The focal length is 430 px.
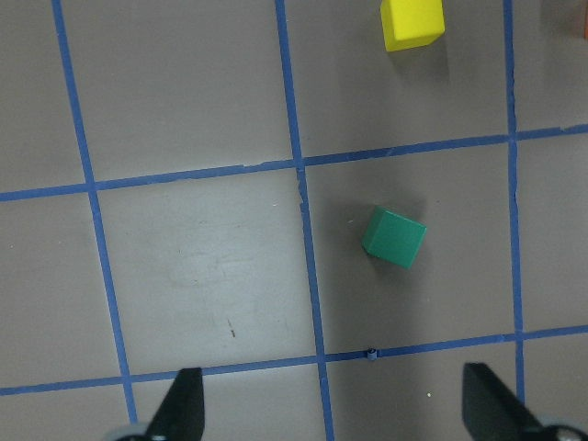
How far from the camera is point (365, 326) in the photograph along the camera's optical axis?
0.516 meters

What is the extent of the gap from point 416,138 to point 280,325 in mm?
268

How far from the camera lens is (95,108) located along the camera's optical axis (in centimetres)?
46.8

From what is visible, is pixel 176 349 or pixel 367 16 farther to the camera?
pixel 176 349

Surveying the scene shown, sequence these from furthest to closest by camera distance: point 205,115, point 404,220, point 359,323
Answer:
point 359,323 → point 205,115 → point 404,220

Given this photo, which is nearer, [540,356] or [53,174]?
[53,174]

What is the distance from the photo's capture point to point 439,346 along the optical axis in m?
0.520

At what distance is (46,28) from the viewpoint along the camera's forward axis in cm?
45.2

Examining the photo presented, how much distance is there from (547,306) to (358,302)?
22.6 centimetres

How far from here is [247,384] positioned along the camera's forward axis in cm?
52.8

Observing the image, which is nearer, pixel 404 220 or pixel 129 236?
pixel 404 220

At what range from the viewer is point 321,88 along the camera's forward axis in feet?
1.529

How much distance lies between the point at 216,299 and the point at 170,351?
0.087 m

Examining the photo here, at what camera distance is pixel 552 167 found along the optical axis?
483 mm

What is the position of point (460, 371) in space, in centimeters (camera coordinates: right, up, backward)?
(19.4, -18.4, -52.4)

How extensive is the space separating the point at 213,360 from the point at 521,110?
45.7 centimetres

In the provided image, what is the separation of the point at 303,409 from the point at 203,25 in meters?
0.461

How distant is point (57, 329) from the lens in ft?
1.686

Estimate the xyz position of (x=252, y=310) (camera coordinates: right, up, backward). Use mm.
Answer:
(-59, -107, -511)

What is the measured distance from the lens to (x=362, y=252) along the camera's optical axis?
0.500 meters

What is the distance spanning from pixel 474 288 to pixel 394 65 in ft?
0.891

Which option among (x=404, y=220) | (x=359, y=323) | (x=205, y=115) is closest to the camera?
(x=404, y=220)

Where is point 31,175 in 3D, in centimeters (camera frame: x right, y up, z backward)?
(-30.3, 5.0, -48.2)
